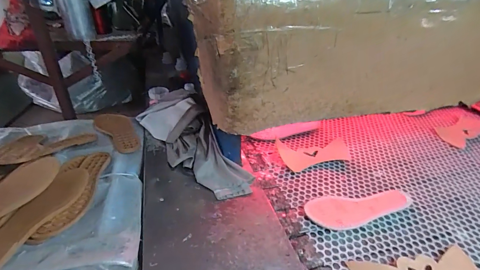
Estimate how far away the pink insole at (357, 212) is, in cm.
54.4
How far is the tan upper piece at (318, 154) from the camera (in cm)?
70.6
